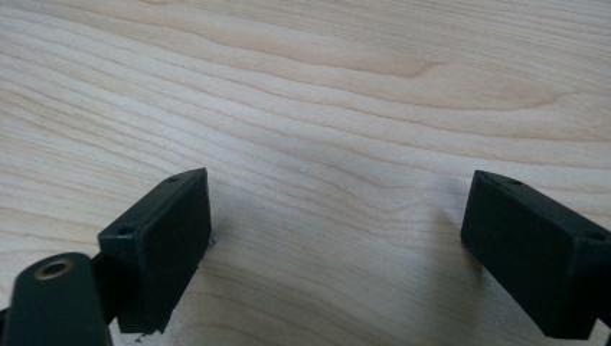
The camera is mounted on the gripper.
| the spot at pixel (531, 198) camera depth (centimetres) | 7.0 |
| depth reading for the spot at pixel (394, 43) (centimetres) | 14.1 |
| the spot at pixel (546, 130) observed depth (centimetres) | 11.8 |
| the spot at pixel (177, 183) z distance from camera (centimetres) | 7.8 |
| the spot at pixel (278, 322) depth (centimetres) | 8.9 |
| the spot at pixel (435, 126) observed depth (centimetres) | 12.0 |
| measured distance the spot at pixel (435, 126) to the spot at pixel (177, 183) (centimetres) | 9.4 |
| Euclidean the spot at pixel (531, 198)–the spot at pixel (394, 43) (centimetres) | 9.6 |
